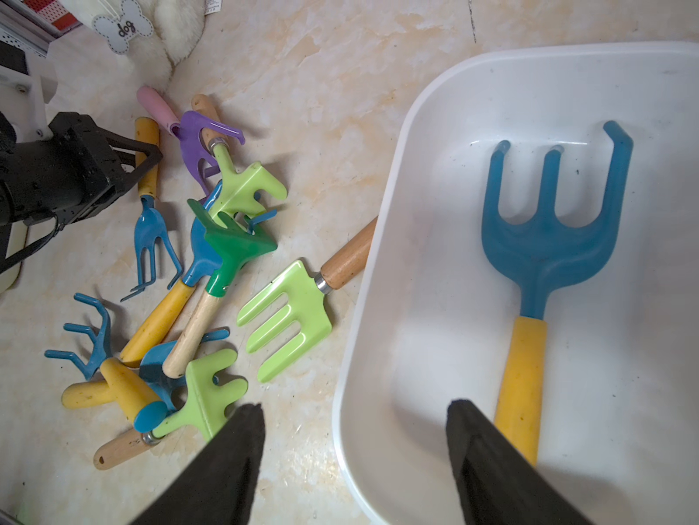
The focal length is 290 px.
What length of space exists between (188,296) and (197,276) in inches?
1.01

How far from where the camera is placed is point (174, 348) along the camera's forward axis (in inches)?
10.81

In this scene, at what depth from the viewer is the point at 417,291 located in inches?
8.61

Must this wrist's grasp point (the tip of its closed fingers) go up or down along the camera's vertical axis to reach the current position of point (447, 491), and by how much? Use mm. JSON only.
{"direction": "down", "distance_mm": 75}

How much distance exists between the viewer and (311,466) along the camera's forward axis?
0.234m

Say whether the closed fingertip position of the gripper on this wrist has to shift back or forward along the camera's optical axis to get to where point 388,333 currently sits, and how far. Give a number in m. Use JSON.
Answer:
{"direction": "forward", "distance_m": 0.110}

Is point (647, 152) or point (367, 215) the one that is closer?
point (647, 152)

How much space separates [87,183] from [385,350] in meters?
0.311

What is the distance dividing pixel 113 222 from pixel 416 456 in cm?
44.4

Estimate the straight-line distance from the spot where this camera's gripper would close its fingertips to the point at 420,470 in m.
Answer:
0.120

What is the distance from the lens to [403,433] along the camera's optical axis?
20.2 centimetres

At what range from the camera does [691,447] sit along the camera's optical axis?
152mm

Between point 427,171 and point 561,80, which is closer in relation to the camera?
point 561,80

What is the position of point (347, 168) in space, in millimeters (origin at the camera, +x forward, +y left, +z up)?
(268, 1, 80)

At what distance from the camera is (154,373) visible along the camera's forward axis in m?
0.291

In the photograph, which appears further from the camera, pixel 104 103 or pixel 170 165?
pixel 104 103

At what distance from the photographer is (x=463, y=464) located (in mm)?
79

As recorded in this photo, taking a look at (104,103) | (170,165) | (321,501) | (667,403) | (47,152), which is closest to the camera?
(667,403)

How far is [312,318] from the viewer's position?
0.247 m

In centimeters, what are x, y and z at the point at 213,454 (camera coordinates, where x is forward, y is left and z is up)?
(7.5, 3.4, -4.5)

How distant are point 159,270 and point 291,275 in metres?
0.186

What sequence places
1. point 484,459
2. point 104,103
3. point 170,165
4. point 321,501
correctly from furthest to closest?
point 104,103, point 170,165, point 321,501, point 484,459

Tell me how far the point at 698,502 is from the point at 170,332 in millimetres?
409

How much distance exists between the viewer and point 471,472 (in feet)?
0.251

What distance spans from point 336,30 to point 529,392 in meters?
0.342

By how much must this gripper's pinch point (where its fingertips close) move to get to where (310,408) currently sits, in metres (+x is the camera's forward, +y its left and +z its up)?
(0.147, 0.033, -0.062)

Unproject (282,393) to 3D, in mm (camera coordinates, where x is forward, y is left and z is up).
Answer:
(255, 58, -106)
